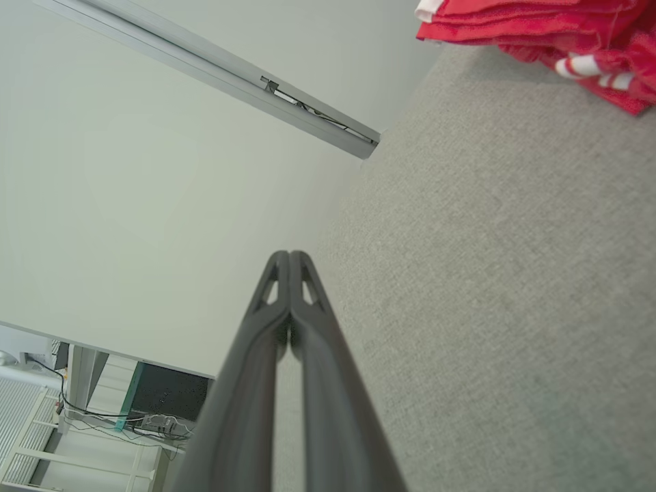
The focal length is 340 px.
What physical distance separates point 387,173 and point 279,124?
15.44 inches

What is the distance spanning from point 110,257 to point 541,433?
96.5 cm

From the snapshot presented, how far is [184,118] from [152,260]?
0.412 meters

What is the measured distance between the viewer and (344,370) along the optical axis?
65 mm

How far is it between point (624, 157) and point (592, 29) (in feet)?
0.180

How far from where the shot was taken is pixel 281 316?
0.253 ft

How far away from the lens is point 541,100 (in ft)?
0.660

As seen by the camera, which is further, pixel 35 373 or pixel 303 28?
pixel 35 373

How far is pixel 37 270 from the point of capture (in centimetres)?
83.8

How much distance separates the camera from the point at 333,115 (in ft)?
2.179

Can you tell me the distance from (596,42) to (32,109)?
843 millimetres

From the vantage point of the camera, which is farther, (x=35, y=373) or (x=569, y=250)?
(x=35, y=373)

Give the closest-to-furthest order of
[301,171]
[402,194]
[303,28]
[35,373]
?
[402,194], [303,28], [301,171], [35,373]

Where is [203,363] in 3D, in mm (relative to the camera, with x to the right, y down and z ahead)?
(-453, 425, 1180)

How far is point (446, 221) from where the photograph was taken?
23.5 centimetres

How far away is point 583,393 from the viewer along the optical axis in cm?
13.7

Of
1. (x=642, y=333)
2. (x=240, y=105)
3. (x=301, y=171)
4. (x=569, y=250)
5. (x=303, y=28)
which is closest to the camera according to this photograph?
(x=642, y=333)

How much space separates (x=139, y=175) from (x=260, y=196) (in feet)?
0.896

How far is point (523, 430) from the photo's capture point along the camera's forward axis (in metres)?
0.150

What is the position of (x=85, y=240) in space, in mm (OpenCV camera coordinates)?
(-623, -15, 795)

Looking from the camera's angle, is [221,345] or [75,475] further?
[75,475]

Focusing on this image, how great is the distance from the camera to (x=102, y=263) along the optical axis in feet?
2.783

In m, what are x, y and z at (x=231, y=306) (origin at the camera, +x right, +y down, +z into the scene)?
(-0.293, 0.183, 0.998)
